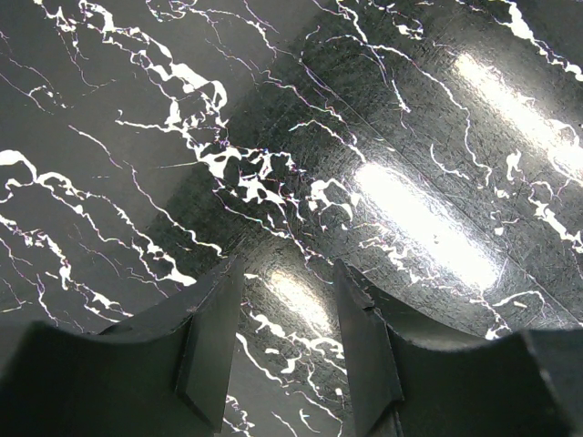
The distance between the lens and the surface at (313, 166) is 28.1 centimeters.
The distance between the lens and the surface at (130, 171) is 28.7 centimeters.
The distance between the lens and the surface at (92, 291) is 30.3 centimeters.
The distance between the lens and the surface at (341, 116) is 27.5 centimeters.
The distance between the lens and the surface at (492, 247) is 28.4 centimeters.
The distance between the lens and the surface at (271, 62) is 27.1 centimeters.
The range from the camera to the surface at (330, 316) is 29.7 centimeters.
